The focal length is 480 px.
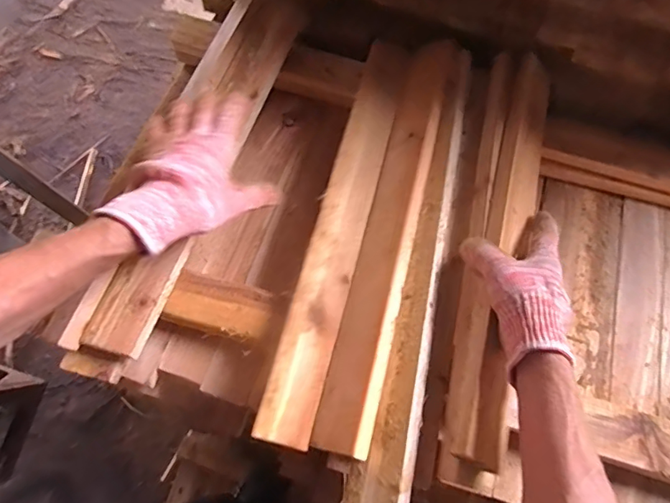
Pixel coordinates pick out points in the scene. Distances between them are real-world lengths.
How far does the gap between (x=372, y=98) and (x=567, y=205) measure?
0.920 ft

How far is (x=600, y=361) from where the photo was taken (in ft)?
1.736

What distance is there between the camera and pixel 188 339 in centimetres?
52.8

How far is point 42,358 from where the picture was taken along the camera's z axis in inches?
83.39

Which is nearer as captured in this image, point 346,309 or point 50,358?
point 346,309

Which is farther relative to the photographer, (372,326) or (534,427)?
(372,326)

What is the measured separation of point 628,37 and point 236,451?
1202 millimetres

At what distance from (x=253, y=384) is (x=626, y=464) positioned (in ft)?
1.225

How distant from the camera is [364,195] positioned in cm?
53.8

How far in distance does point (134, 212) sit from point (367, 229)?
23.7 centimetres

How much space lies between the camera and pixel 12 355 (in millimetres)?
2085

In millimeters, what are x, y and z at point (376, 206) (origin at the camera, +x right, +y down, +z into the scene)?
(45, -49, 529)

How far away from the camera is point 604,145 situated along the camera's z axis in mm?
618

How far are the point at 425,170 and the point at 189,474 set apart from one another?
110.8 cm

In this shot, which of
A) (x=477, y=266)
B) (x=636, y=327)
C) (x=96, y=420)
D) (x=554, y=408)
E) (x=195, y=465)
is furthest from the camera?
(x=96, y=420)

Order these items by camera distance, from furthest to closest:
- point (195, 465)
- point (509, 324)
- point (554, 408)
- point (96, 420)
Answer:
point (96, 420)
point (195, 465)
point (509, 324)
point (554, 408)

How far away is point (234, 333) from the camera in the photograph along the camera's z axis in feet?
1.602

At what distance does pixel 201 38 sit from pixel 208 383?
46.0cm

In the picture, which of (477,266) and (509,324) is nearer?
(509,324)

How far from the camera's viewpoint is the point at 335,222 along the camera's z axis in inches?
20.31

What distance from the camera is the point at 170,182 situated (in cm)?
40.4

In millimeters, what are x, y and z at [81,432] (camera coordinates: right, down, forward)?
(-1078, 768, 2034)

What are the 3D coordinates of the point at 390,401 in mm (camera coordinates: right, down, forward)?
(50, 134, 426)
